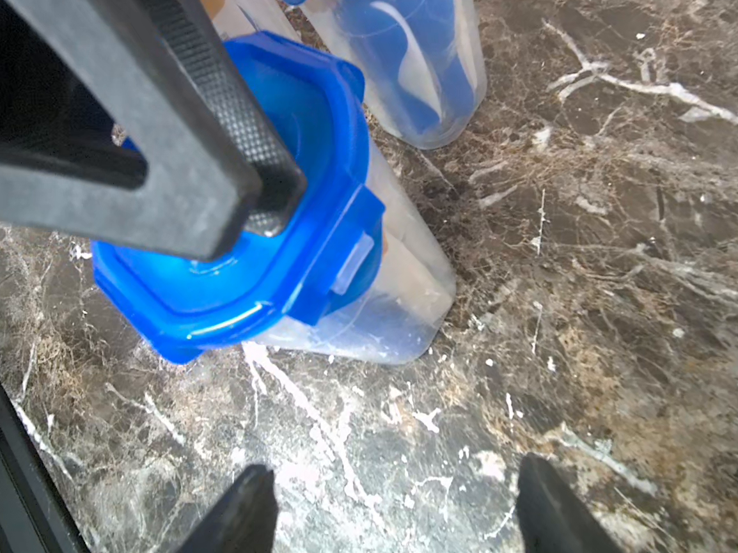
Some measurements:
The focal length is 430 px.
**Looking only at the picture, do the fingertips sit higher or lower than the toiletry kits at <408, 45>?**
lower

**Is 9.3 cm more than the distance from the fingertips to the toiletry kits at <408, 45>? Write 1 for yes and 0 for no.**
0

